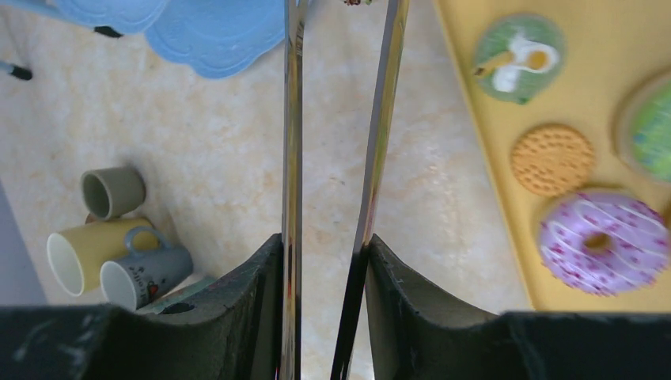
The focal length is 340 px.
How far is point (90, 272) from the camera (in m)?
0.393
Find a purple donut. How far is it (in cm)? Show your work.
Location: (608, 269)
Opposite edges: (603, 191), (603, 294)
Apparent size = 294 - 191 = 103 px
Real size ≈ 6.6 cm
Distance = focal length · real size / apparent size = 340 · 6.6 / 103 = 21.8 cm
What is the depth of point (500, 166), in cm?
25.4
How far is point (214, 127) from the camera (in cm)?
38.2
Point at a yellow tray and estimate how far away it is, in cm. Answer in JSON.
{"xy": [616, 31], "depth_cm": 20.7}
